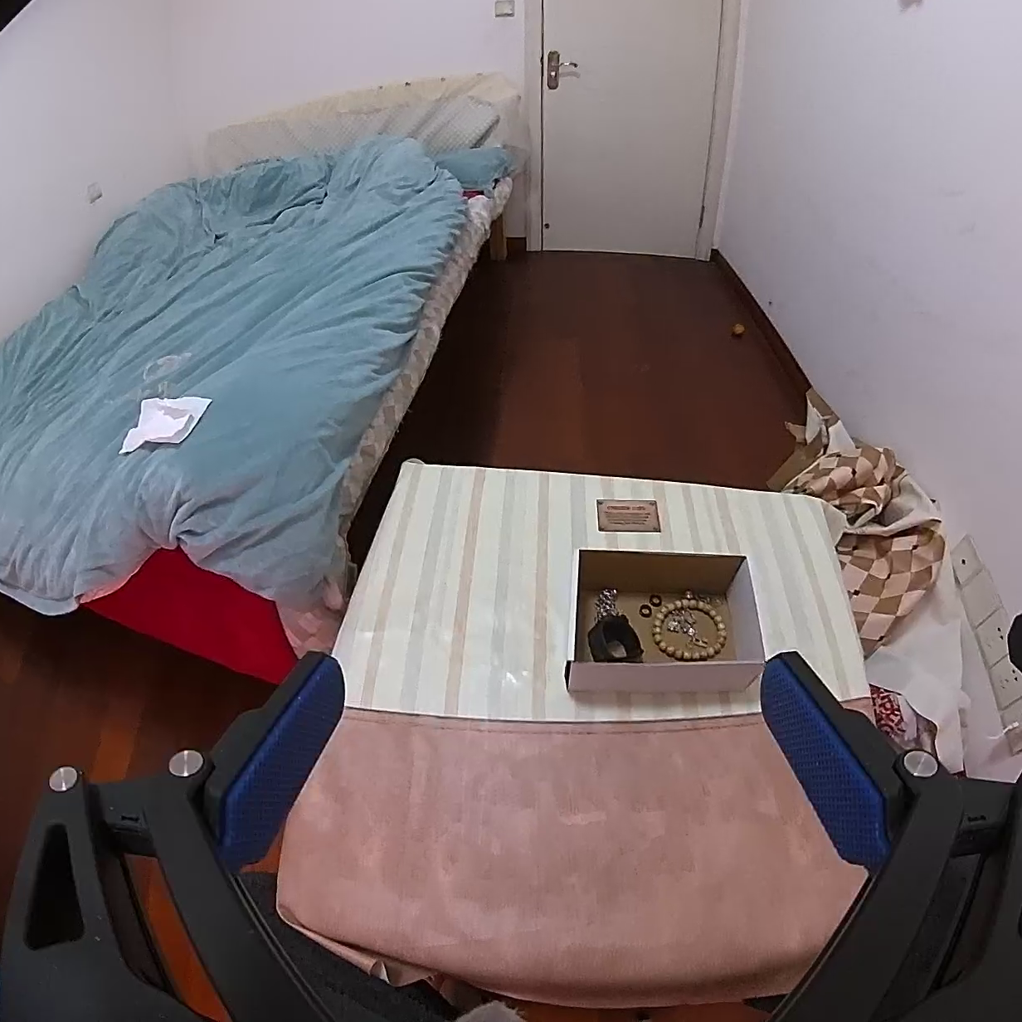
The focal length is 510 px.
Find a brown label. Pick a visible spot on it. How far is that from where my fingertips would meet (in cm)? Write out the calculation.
Where the fingertips would meet: at (548, 639), depth: about 13.1 cm
Brown label: at (612, 514), depth: about 60.8 cm
Forward = object depth - fingertip depth = 60.8 - 13.1 = 47.7 cm
Right of the fingertips: about 7.6 cm
Down from the fingertips: about -2.5 cm
Distance = sqrt(forward^2 + right^2 + down^2) = sqrt(47.7^2 + 7.6^2 + (-2.5)^2) = 48.4 cm
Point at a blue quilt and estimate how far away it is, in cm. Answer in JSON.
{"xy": [266, 289], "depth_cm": 79.1}
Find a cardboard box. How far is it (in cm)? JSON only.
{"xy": [639, 574], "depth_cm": 50.8}
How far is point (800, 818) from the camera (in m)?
0.365
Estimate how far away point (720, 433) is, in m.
1.403
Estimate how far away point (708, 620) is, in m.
0.508
